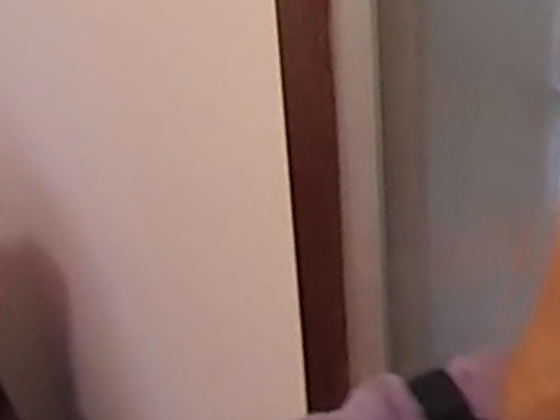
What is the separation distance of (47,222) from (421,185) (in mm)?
1317

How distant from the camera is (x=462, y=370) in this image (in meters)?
0.48

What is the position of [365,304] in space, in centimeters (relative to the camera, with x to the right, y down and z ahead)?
(7.4, 8.0, 75.2)

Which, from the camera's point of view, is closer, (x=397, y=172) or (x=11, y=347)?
(x=397, y=172)

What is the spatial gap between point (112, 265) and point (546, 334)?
1.63 meters

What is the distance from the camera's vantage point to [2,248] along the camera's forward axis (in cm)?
184.1

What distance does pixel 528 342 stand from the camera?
1.551 feet

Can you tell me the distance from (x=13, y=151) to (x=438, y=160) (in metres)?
1.23

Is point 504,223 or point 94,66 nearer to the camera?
point 504,223

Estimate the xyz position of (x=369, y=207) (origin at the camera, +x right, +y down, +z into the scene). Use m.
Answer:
(0.073, -0.003, 0.700)

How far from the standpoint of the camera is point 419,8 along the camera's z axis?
2.115 feet

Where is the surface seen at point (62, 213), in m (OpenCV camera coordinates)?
(-0.457, 0.003, 1.893)

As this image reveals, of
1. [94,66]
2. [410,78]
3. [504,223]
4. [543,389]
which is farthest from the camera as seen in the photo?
[94,66]

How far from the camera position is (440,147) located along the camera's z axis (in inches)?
27.80

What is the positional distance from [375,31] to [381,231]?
16.8 cm

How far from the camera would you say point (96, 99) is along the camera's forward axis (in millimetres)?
1839

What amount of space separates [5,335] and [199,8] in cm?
80.4

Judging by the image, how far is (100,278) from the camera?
200.4cm

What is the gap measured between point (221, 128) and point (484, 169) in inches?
53.93

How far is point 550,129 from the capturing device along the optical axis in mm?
790

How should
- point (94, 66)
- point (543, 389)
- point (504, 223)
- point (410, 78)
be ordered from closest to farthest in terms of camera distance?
point (543, 389) → point (410, 78) → point (504, 223) → point (94, 66)

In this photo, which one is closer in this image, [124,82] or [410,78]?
[410,78]

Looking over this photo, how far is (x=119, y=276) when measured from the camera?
203.4 cm
